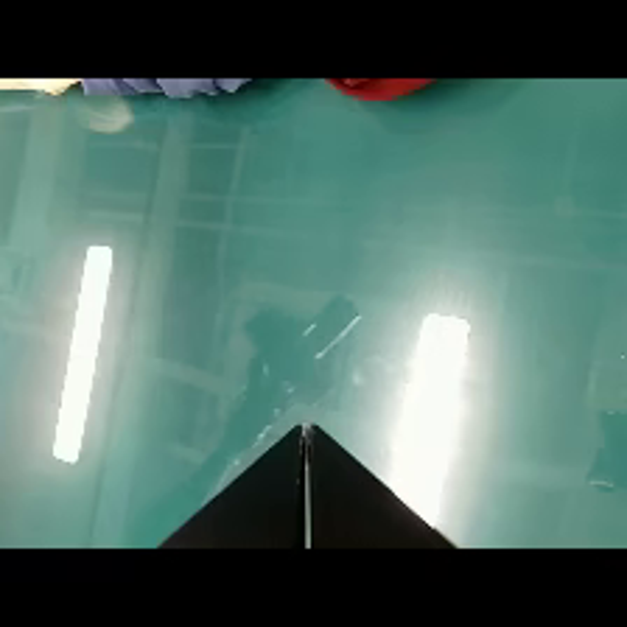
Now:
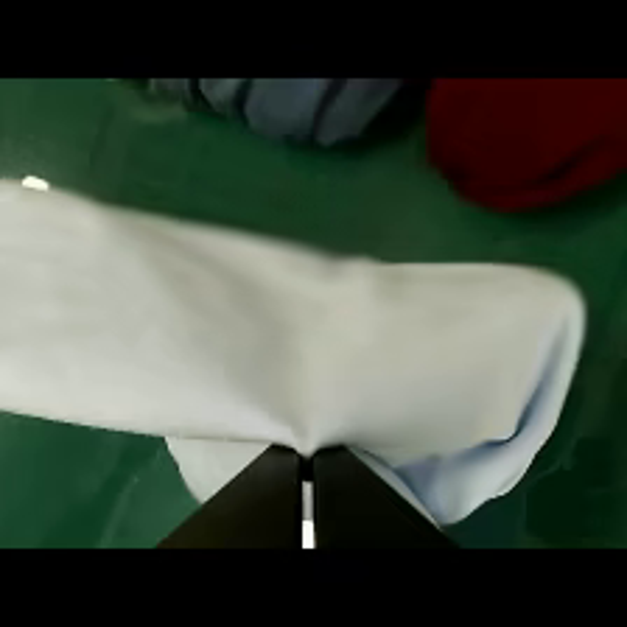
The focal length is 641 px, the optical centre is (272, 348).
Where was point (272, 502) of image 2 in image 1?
on the gripper
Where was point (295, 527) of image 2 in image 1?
on the gripper
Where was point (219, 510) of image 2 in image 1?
on the gripper
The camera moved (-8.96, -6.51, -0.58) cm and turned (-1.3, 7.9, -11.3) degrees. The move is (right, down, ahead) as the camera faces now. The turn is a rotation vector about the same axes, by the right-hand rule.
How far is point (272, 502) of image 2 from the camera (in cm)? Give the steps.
Same point in image 1: it moves with the camera, so can't triangulate
Depth ≈ 12.0 cm
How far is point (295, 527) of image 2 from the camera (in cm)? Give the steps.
Same point in image 1: it moves with the camera, so can't triangulate
Depth ≈ 11.2 cm
